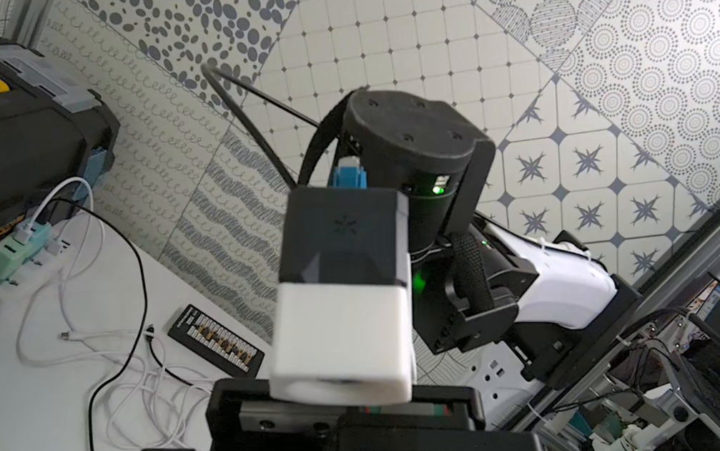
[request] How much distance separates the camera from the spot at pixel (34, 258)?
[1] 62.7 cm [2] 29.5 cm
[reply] [1] 62.7 cm
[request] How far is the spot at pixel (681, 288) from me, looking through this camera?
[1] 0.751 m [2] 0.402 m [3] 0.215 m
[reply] [1] 0.751 m
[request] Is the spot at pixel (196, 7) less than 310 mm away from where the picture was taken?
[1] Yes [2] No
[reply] [2] No
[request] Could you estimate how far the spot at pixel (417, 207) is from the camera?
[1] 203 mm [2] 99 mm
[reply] [1] 203 mm
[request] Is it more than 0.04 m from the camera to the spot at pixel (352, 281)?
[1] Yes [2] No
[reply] [1] Yes
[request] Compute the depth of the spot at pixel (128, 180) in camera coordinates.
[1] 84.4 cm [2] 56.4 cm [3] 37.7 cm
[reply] [1] 84.4 cm
